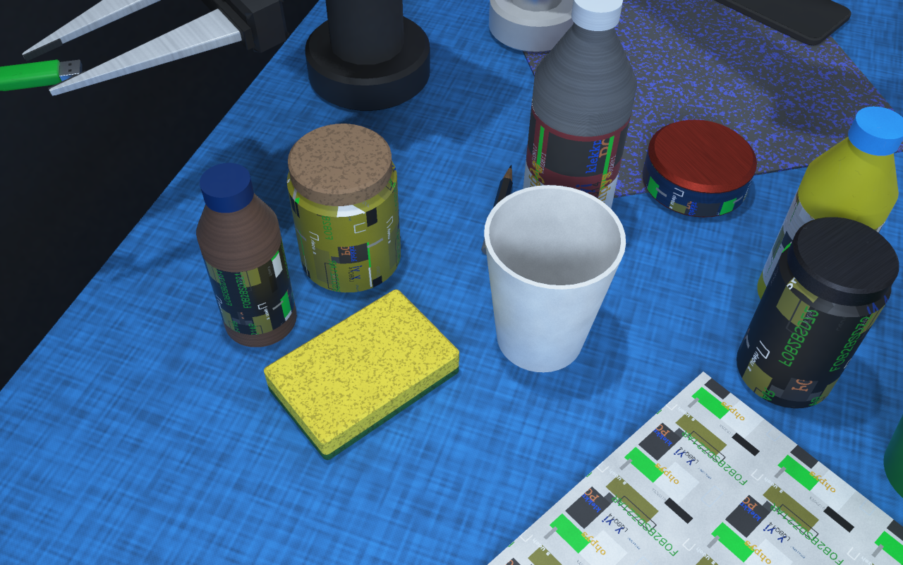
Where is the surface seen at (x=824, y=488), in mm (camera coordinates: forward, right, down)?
(537, 228, 126)

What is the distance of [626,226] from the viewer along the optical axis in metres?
0.692

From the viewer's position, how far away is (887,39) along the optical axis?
85.6cm

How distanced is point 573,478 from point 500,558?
75mm

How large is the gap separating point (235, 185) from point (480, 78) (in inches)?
13.83

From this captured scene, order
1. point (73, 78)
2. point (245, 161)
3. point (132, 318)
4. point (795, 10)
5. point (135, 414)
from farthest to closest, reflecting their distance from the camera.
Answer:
1. point (795, 10)
2. point (245, 161)
3. point (132, 318)
4. point (135, 414)
5. point (73, 78)

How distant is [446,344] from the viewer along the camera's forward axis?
0.587 m

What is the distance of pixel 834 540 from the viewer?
0.516 metres

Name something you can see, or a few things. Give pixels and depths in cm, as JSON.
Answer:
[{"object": "cup", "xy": [553, 254], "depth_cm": 60.4}, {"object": "can", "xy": [699, 168], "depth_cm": 68.0}]

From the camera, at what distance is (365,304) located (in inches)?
25.16

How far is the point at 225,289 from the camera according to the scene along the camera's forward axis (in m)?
0.568

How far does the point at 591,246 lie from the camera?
58.1 centimetres

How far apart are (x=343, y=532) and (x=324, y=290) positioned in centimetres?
19.0

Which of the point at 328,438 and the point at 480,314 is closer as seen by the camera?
the point at 328,438

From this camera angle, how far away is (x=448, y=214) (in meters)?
0.698

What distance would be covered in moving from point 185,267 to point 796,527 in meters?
0.456

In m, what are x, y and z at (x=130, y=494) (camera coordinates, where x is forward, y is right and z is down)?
(0.542, -0.199, 0.131)
